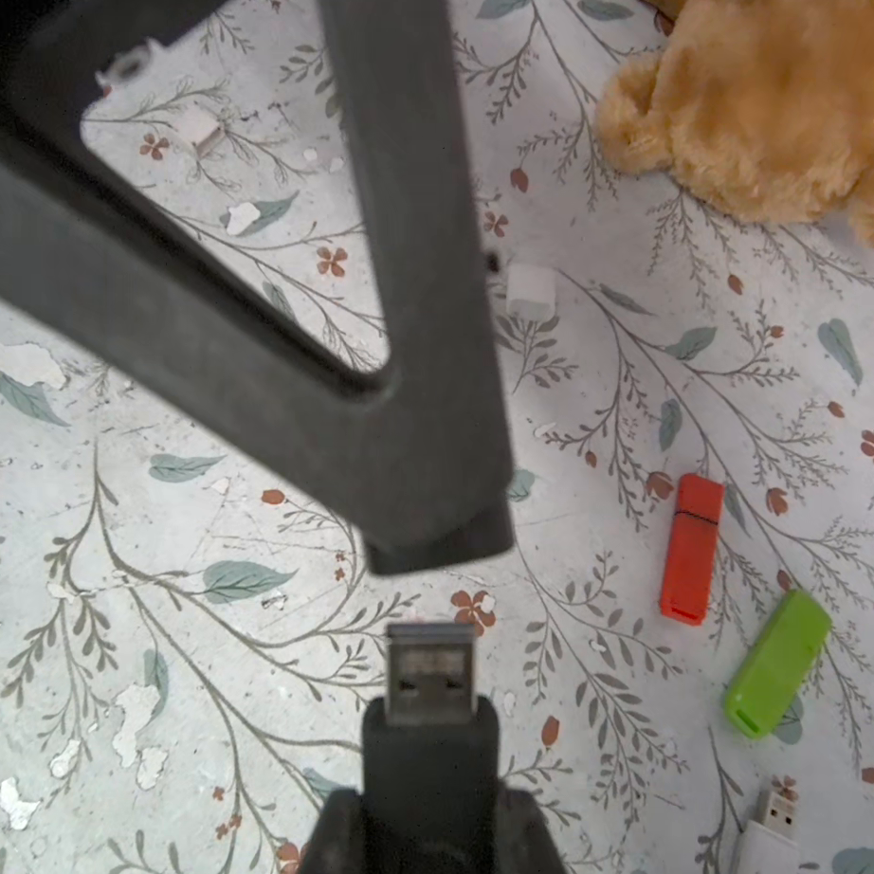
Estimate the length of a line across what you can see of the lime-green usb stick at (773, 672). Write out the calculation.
True size: about 5.9 cm
Edge pixels: (739, 730), (816, 602)
Size in pixels = sqrt((816 - 739)^2 + (730 - 602)^2) = 149 px
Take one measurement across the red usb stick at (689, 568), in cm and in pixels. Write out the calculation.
True size: about 5.6 cm
Edge pixels: (681, 621), (703, 476)
Size in pixels = sqrt((703 - 681)^2 + (621 - 476)^2) = 147 px
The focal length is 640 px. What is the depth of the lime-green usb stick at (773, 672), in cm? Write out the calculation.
Distance = focal length * true size / size in pixels = 640 * 5.9 / 149 = 25.3 cm
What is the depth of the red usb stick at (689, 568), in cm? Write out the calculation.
Distance = focal length * true size / size in pixels = 640 * 5.6 / 147 = 24.4 cm
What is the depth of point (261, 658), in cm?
22.2
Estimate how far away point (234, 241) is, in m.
0.26
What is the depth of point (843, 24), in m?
0.23
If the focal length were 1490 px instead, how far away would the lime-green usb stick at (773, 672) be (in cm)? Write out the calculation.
Distance = focal length * true size / size in pixels = 1490 * 5.9 / 149 = 59.0 cm
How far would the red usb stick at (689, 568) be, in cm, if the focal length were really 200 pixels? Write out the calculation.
Distance = focal length * true size / size in pixels = 200 * 5.6 / 147 = 7.6 cm
